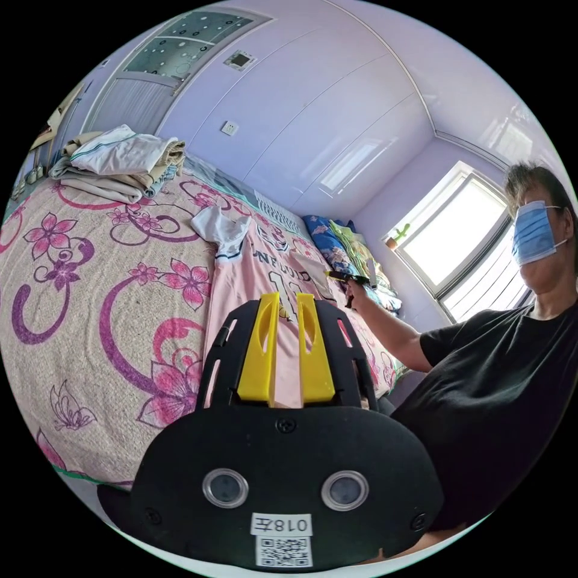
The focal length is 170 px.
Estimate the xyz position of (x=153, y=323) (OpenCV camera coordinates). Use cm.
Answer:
(-24.2, 5.2, 23.8)

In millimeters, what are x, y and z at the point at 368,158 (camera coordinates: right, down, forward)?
(952, -1662, 1550)

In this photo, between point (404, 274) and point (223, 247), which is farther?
point (404, 274)

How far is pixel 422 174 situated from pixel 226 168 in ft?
7.99

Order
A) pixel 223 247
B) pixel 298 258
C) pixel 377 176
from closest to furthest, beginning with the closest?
pixel 223 247 → pixel 298 258 → pixel 377 176

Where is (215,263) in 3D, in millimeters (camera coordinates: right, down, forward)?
(-223, -92, 468)

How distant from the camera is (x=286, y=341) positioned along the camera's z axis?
45.7 cm

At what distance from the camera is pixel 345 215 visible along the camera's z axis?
85.03 inches

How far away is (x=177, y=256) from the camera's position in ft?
1.25

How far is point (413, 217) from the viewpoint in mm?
1692

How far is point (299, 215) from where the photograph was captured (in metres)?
1.97

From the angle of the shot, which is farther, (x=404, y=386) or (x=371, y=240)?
(x=371, y=240)

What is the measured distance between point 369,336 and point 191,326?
102.5cm

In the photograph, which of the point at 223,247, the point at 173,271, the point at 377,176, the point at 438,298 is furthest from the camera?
the point at 377,176

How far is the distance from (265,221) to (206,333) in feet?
3.09

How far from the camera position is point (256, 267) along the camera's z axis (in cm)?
61.2

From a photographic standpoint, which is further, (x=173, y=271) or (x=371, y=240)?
(x=371, y=240)

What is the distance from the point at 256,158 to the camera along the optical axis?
4.265ft

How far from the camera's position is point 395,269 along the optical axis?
66.29 inches

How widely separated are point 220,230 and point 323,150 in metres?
1.62

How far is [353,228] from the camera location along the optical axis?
2032 mm

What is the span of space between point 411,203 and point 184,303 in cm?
247.4

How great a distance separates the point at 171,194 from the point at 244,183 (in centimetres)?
106.8
